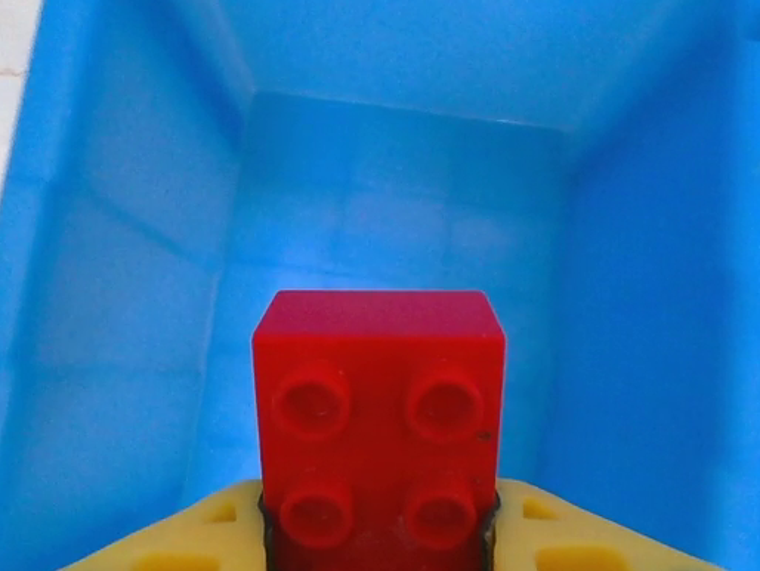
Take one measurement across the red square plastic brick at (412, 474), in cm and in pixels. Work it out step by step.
Actual span ≈ 3.0 cm
Edges: (263, 474), (494, 474)
Span in pixels = 494 − 263 = 231 px
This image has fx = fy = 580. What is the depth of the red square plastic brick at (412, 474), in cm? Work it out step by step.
Depth = focal length × actual span / span in pixels = 580 × 3.0 / 231 = 7.5 cm
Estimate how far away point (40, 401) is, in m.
0.114
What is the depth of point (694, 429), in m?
0.118
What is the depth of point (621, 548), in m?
0.069
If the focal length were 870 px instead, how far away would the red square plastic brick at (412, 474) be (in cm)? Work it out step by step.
Depth = focal length × actual span / span in pixels = 870 × 3.0 / 231 = 11.3 cm
